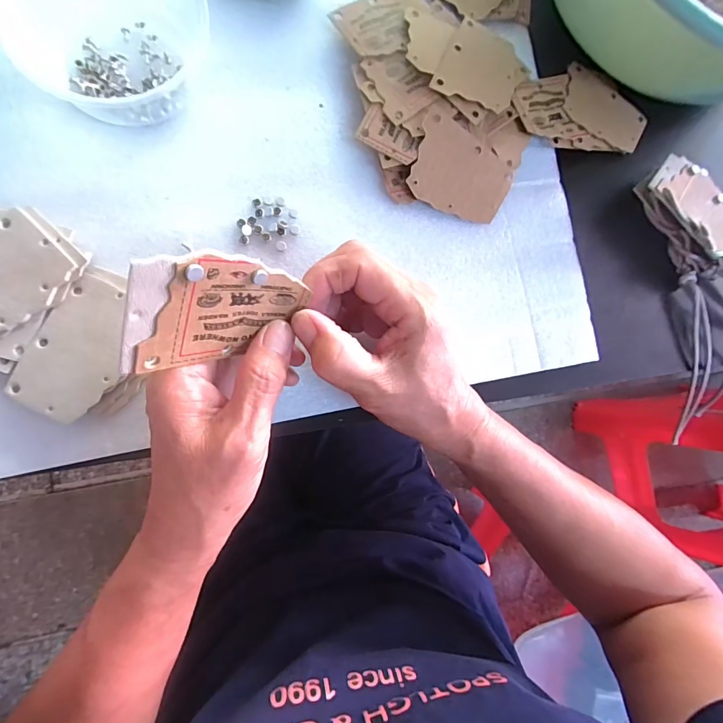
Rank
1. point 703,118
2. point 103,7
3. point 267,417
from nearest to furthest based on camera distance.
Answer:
point 267,417 < point 103,7 < point 703,118

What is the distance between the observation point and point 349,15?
29.6 cm

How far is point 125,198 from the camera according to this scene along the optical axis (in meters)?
0.272

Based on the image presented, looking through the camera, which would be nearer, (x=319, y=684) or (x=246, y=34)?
(x=319, y=684)

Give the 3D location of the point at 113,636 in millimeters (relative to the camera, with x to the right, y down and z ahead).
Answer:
(-119, 132, 198)

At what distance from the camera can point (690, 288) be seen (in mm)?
328

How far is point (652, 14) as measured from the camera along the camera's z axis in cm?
33.7

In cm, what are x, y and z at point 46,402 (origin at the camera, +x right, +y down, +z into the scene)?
(-18.5, 2.4, 24.2)

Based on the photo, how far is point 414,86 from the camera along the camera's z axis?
0.289 m

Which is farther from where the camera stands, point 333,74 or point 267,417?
point 333,74

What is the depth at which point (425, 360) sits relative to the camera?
210mm

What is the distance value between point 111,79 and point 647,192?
15.38 inches

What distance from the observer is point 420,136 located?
0.934ft

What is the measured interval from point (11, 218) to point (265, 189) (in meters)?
0.151

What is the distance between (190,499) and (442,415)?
0.432 ft

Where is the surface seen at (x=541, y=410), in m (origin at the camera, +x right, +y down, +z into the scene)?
(0.486, 0.131, 1.113)

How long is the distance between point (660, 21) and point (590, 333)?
26.6 centimetres

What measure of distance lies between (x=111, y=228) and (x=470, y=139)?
0.820 ft

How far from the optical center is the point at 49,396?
243 millimetres

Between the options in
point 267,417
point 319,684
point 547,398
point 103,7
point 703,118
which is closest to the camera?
point 267,417

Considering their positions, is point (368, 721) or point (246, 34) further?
point (246, 34)

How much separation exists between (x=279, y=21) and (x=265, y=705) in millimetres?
429

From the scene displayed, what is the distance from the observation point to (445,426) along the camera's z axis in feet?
0.750
